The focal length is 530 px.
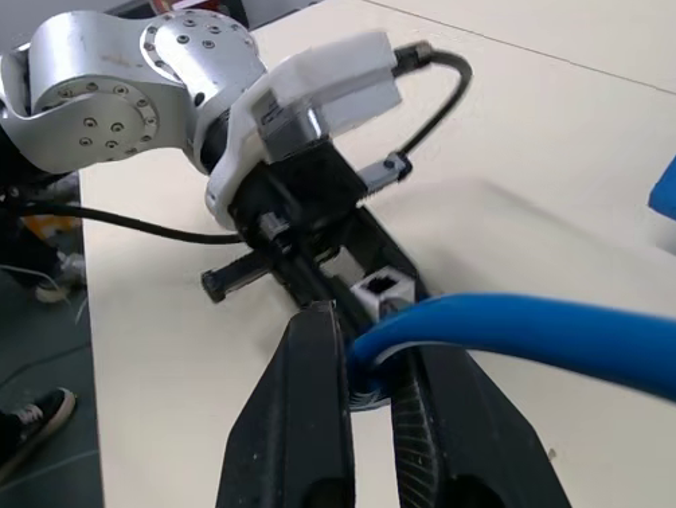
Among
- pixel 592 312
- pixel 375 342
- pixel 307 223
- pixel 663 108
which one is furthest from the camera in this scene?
pixel 663 108

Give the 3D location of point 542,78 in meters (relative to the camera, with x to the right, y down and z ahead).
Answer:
(0.144, -0.124, 0.386)

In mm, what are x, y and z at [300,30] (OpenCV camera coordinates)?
(-46, -268, 639)

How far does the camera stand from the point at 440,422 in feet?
0.218

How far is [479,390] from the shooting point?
0.236ft

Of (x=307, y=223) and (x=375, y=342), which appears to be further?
(x=307, y=223)

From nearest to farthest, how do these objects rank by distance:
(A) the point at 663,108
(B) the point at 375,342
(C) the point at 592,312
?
(C) the point at 592,312 → (B) the point at 375,342 → (A) the point at 663,108

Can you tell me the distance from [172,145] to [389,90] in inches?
4.97

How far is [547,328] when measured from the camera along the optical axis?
5.3 centimetres

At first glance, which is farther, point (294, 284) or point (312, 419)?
point (294, 284)

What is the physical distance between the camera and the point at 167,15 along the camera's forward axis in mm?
254

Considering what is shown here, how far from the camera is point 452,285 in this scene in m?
0.266

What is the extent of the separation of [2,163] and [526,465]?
0.267 m

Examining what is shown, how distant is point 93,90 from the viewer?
8.83 inches

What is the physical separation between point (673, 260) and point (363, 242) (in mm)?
140

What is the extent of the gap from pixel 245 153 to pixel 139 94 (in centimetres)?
6.8

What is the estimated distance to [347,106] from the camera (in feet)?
0.573

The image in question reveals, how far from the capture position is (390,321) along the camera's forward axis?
0.237 ft

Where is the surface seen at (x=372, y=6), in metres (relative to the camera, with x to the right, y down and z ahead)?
(0.040, -0.287, 0.622)

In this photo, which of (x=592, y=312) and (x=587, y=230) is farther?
(x=587, y=230)

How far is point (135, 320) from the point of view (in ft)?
1.012

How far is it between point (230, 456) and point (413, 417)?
25 mm

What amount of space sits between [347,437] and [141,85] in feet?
0.688
